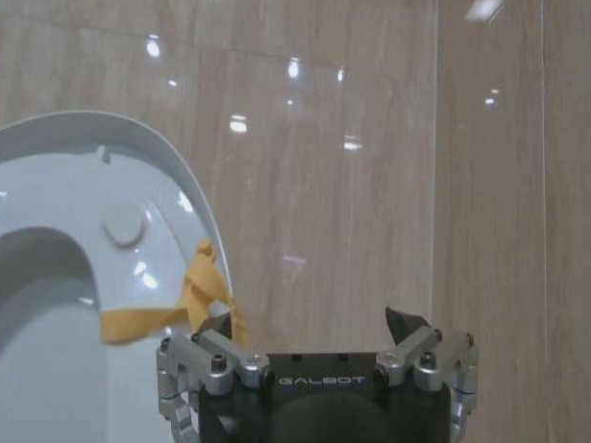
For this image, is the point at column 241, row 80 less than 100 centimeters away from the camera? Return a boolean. True
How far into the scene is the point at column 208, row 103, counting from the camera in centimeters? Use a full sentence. The estimated depth of the point at column 208, row 103 from the camera is 59.0 centimeters.
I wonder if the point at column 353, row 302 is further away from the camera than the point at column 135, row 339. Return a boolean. True
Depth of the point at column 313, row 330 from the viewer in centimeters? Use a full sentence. The z-distance from the camera to the point at column 313, row 330 is 53.2 centimeters.
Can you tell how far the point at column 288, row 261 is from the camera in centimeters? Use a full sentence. Looking through the camera, the point at column 288, row 261 is about 55.0 centimeters away.
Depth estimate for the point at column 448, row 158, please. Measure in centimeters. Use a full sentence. The point at column 448, row 158 sits 58.2 centimeters from the camera.
